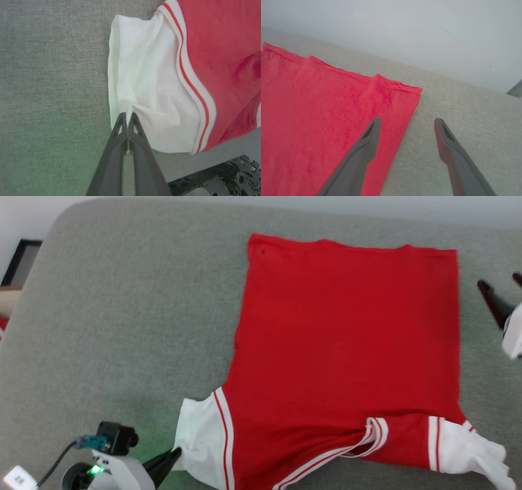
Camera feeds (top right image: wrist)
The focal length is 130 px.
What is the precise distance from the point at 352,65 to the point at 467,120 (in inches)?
9.56

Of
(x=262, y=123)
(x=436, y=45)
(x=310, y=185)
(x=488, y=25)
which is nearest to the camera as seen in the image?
(x=310, y=185)

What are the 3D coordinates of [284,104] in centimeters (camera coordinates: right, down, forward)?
(-17.3, 1.0, 23.5)

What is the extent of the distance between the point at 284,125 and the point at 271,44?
246 mm

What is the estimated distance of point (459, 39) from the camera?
32.4 cm

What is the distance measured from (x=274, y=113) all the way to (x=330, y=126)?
3.78 inches

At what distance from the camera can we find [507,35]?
0.892 ft

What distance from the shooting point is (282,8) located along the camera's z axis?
453 millimetres

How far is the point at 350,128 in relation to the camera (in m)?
0.207

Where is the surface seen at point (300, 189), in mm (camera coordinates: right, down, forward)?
(-107, 108, 166)

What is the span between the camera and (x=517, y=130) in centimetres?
20.4

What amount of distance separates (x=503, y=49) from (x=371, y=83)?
1.063 feet

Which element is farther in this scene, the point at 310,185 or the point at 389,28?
the point at 389,28

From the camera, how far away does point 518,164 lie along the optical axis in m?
0.174

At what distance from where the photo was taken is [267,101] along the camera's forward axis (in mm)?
239

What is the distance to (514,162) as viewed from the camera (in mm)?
176

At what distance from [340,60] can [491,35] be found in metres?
0.344

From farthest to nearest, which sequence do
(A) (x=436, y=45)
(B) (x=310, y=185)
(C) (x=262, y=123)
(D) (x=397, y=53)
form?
(D) (x=397, y=53) → (A) (x=436, y=45) → (C) (x=262, y=123) → (B) (x=310, y=185)

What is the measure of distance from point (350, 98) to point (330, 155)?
0.093 meters

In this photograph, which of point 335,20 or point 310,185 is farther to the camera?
point 335,20

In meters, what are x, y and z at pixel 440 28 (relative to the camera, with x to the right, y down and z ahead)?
(0.120, -0.170, 0.319)

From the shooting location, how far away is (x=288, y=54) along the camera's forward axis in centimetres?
30.2

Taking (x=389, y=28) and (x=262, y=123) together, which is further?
(x=389, y=28)
